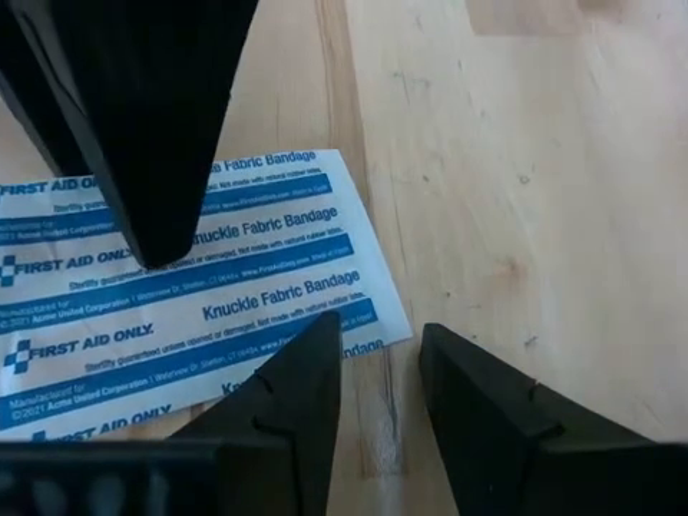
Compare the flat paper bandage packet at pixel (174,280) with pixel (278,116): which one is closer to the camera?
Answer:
flat paper bandage packet at pixel (174,280)
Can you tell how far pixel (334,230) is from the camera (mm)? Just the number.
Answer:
119
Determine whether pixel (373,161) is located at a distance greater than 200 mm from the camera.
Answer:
no
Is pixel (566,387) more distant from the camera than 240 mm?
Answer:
no
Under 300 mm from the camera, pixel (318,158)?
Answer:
yes
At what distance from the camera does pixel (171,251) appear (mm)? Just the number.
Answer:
101
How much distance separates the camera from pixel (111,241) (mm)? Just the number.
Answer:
108
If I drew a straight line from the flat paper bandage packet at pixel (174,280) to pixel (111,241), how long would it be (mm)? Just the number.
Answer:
18
